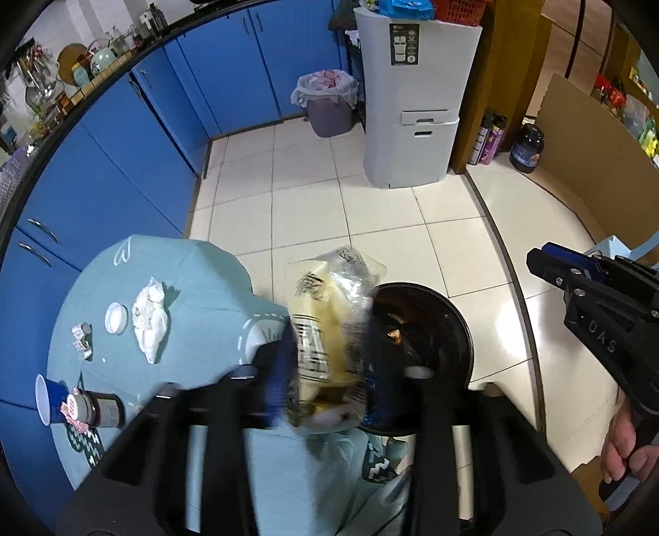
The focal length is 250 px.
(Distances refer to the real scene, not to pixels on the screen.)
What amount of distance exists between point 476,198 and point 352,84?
771mm

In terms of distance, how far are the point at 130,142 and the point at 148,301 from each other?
32.67 inches

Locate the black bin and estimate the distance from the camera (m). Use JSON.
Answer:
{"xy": [457, 326], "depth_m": 0.338}

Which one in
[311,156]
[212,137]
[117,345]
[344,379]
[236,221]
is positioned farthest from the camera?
[212,137]

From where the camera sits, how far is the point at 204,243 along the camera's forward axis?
0.962 ft

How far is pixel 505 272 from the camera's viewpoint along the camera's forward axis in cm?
80.0

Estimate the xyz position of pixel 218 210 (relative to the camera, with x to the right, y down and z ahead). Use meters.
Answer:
(-0.517, -0.255, 1.089)

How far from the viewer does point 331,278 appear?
102mm

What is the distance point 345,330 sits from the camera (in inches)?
3.88

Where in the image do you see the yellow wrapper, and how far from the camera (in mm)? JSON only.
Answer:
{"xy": [325, 326], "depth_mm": 95}

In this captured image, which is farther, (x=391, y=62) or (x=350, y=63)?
(x=350, y=63)

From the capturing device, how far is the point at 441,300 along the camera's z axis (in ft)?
1.129

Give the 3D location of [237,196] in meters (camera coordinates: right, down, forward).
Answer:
(-0.431, -0.322, 1.108)

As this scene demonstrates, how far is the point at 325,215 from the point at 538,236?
0.922m

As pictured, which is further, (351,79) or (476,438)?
(351,79)

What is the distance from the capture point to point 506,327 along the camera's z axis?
0.718 m

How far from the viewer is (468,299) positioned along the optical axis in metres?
0.785

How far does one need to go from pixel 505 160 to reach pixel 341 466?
4.592ft

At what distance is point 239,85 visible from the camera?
1035 millimetres
